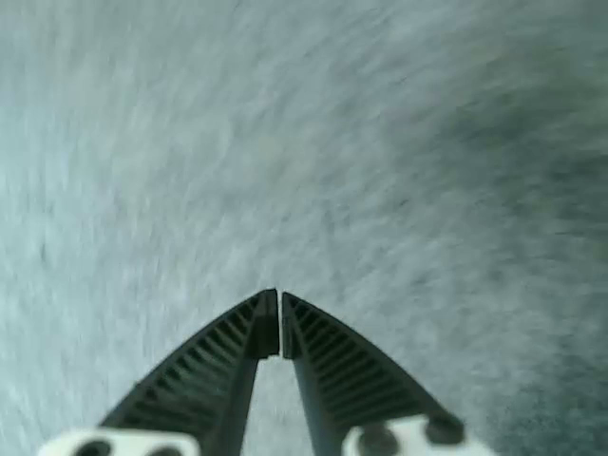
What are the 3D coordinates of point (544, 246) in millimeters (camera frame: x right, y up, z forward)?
(128, -9, 228)

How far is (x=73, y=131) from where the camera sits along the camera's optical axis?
0.311 meters

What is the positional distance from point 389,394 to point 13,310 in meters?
0.343

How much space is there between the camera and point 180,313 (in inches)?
11.39

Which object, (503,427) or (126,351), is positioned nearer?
(503,427)

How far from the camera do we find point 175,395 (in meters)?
0.088

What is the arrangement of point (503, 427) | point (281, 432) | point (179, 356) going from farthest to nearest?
point (281, 432), point (503, 427), point (179, 356)

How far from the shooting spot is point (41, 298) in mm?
322

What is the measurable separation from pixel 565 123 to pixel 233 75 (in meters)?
0.194

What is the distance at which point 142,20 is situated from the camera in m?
0.295

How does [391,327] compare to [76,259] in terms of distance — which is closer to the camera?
[391,327]

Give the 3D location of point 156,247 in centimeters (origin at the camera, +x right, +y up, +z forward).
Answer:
(-10.0, -1.3, 29.4)

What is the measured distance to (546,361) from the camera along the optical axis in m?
0.228

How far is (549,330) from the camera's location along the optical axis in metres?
0.228

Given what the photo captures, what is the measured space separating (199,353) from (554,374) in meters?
0.206

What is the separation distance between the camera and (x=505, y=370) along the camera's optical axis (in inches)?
9.16

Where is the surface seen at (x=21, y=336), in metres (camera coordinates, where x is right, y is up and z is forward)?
(-0.215, -0.083, 0.328)

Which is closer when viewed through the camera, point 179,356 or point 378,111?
point 179,356

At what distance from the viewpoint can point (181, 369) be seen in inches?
3.79

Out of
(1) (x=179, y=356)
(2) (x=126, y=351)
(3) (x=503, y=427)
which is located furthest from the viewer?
(2) (x=126, y=351)

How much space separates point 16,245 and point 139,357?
13.3cm

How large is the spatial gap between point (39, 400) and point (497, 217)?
0.345m

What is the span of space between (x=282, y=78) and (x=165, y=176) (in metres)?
0.102
